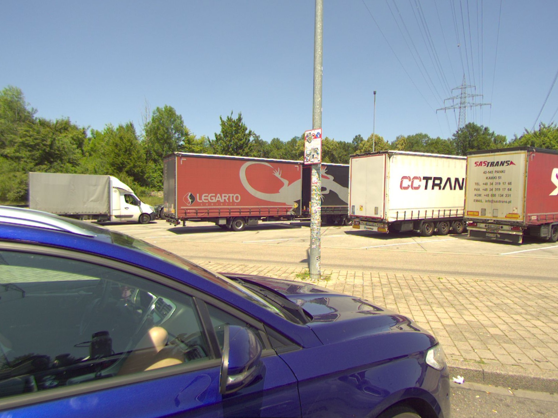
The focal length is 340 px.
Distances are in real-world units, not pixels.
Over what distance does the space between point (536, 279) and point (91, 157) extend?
4467cm

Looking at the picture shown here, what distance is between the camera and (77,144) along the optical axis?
151ft

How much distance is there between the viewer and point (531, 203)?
1503cm

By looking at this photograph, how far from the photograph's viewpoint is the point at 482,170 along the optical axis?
15.8 metres

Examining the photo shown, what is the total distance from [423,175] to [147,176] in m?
32.4

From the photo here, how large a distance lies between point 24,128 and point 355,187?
36.5 metres

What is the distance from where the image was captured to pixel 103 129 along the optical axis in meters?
43.5

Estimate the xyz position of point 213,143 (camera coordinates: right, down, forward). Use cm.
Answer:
(-866, -830, 4525)

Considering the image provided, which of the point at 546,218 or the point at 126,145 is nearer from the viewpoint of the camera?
the point at 546,218

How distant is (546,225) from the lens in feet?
51.9

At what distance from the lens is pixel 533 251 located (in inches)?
494

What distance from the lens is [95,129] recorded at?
145 feet

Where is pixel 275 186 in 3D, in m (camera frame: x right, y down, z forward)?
(-0.22, -1.26, 20.30)

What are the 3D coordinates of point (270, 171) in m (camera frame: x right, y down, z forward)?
(-0.54, -2.11, 20.02)

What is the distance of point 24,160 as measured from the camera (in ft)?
114

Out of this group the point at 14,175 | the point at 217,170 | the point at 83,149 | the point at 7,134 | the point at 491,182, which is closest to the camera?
the point at 491,182

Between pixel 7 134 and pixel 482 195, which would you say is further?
pixel 7 134

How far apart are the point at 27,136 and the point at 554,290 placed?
43637mm

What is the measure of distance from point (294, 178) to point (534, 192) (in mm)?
11745

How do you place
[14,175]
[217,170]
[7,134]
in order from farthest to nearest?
[7,134] > [14,175] > [217,170]

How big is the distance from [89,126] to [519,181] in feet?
151

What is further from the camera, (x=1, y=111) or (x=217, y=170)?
(x=1, y=111)

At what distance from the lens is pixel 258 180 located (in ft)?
64.6
